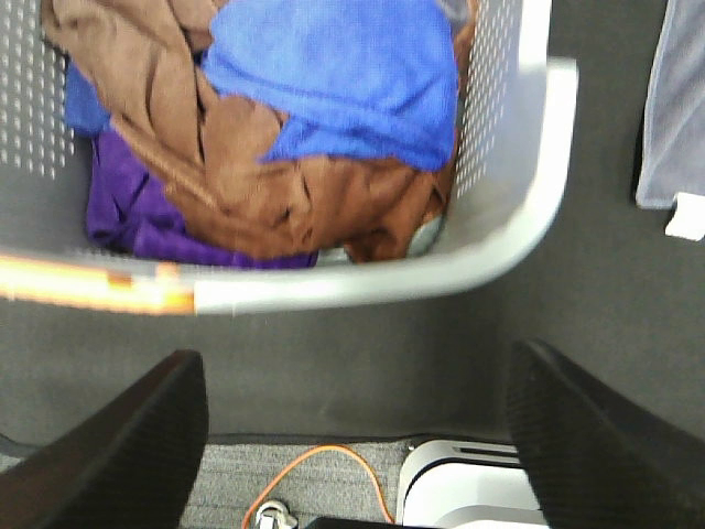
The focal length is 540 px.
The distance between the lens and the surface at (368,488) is 36 centimetres.
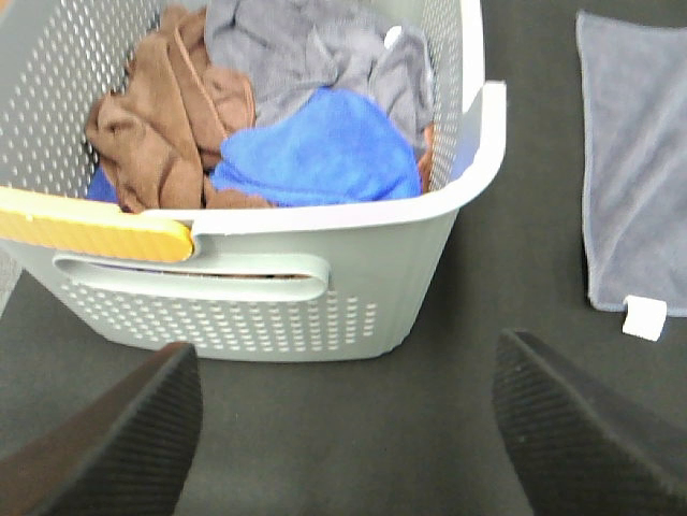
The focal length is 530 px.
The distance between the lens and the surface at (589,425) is 8 centimetres.
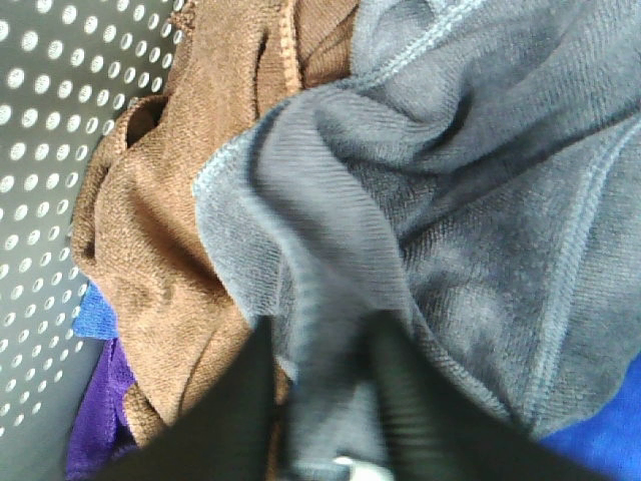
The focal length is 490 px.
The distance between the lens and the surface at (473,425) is 7 centimetres.
